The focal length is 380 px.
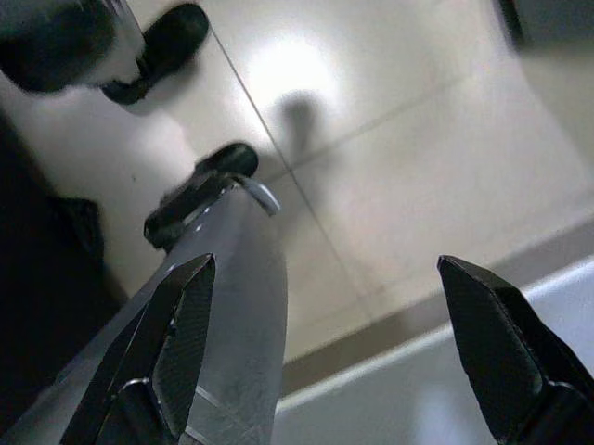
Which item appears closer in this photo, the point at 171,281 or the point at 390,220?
the point at 171,281

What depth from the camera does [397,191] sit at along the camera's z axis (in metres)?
0.681

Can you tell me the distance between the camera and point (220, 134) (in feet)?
2.102

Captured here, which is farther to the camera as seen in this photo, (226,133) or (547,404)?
(226,133)

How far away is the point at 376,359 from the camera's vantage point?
2.291 ft

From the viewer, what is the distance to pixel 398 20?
590 millimetres

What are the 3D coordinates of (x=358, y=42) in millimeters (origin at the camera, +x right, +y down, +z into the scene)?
(98, -276, 596)

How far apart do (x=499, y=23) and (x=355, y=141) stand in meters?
0.288

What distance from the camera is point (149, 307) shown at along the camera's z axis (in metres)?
0.082

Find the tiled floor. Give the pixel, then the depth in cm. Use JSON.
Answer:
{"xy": [398, 166], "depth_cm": 66.6}

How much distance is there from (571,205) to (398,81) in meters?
0.395

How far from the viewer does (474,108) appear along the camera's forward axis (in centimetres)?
64.0

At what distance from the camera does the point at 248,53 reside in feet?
1.961

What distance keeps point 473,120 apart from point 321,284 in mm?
404

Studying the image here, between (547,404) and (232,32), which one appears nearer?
(547,404)

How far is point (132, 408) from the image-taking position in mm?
68

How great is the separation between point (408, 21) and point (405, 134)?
6.95 inches

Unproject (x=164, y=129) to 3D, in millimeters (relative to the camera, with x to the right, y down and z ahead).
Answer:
(-224, -146, 634)
